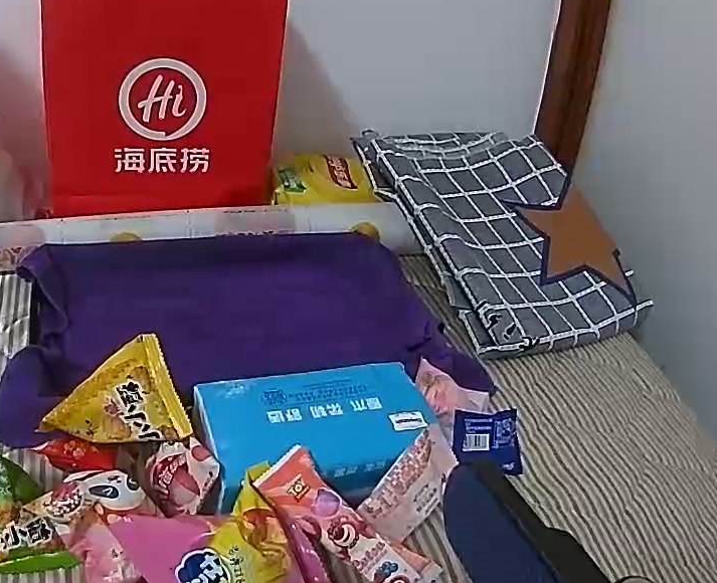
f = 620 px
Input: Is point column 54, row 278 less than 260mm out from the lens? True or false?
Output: false
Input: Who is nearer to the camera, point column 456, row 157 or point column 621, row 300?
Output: Point column 621, row 300 is nearer.
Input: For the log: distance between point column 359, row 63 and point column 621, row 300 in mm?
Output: Just about 416mm.
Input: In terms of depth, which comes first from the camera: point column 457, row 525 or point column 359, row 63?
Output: Should be point column 457, row 525.
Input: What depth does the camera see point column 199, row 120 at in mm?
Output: It's roughly 570mm from the lens.
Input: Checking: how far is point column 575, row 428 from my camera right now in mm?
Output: 522mm, roughly.
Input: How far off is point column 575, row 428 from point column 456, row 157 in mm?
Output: Best guess: 380mm.
